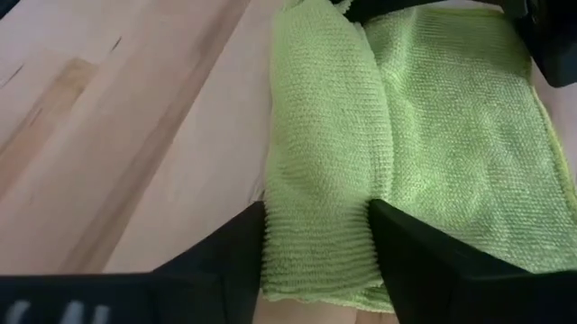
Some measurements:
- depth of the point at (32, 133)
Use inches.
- 4.1 inches.
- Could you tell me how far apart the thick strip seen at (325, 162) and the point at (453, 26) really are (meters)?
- 0.102 meters.
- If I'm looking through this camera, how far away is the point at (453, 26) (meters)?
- 0.145 meters.
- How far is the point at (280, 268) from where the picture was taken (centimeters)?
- 9.9 centimeters.
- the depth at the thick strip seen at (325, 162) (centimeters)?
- 11.2 centimeters.
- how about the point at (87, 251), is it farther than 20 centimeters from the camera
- No.
